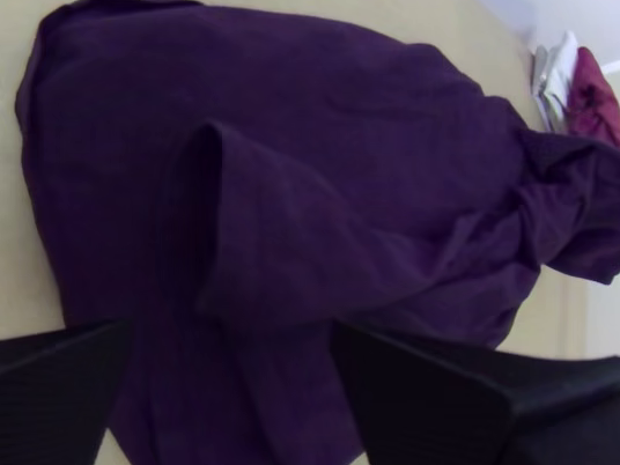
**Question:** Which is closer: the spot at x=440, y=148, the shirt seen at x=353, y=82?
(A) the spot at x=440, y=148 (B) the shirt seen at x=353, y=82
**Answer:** B

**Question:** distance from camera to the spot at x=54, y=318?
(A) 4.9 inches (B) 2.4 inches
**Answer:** A

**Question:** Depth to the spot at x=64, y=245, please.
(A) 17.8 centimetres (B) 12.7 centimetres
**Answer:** B

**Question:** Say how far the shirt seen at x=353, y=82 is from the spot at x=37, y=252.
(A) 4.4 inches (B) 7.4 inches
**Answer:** B

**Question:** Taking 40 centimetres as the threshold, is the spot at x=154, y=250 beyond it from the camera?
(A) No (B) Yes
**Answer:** A

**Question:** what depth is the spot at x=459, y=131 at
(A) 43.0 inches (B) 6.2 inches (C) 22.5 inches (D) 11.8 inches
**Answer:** D

